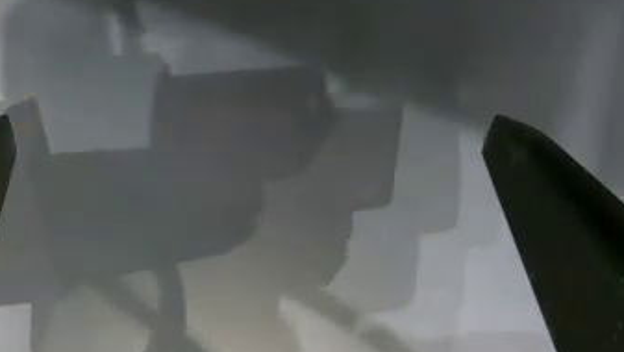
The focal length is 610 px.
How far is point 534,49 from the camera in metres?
0.194

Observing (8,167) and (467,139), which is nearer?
(8,167)

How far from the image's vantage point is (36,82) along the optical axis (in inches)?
5.26

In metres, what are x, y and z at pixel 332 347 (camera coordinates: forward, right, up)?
(0.174, 0.005, -0.048)

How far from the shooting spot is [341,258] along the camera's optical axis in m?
0.173

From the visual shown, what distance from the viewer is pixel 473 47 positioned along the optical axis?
18.5 centimetres

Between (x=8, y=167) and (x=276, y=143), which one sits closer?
(x=8, y=167)

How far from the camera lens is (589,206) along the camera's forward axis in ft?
0.342

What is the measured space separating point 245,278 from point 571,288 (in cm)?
8.2

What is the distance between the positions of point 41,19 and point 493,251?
14.5 centimetres

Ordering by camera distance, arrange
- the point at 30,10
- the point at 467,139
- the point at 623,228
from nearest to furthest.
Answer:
1. the point at 623,228
2. the point at 30,10
3. the point at 467,139

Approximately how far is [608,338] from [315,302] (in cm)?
8.7

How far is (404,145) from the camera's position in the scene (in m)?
0.178

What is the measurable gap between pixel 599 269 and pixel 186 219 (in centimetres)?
9.3

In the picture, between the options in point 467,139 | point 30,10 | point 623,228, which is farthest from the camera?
point 467,139

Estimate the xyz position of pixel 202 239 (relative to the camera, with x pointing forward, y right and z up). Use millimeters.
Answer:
(156, -29, -17)

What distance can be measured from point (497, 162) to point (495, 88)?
68 millimetres

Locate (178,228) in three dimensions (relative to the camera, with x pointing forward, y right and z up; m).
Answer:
(0.153, -0.035, -0.014)

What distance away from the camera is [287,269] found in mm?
167

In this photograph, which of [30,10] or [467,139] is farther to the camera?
[467,139]

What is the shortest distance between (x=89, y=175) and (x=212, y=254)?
38mm

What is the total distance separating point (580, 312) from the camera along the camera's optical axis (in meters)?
0.102

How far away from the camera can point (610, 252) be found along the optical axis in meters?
0.097
